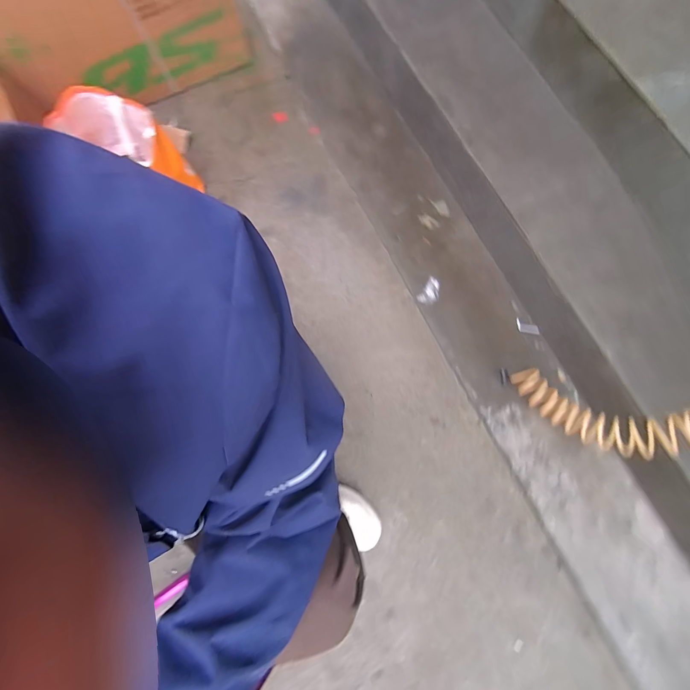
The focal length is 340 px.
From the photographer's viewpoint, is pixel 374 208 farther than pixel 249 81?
No

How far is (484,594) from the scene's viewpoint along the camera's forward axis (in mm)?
781

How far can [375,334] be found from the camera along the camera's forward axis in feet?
3.076

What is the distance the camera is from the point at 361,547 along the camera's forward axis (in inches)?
31.02

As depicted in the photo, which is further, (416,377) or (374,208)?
(374,208)

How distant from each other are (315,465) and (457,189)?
97.0cm

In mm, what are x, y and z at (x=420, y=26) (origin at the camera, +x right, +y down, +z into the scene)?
(221, -936, 993)

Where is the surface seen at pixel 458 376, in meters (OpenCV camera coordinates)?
(0.307, 0.085, 0.912)

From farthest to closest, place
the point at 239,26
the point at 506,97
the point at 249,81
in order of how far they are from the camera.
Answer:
the point at 249,81 > the point at 239,26 > the point at 506,97

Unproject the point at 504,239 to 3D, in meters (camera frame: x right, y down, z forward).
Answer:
(0.427, -0.283, 0.906)

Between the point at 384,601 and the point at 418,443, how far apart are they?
363 millimetres

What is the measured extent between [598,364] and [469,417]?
0.329 metres

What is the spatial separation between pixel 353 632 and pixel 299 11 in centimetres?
184.2

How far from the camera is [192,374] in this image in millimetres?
150

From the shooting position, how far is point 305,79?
3.750 feet

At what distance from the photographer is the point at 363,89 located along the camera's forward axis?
117.8cm

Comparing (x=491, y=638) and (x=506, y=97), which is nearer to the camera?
(x=491, y=638)

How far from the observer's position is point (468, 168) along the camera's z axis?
93.3 centimetres

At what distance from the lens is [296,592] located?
0.310 m

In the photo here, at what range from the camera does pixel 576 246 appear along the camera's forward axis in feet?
2.726

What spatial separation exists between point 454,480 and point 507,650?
0.362 metres

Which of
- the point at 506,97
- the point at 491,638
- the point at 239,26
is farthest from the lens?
the point at 239,26

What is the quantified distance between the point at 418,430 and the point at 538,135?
32.10 inches
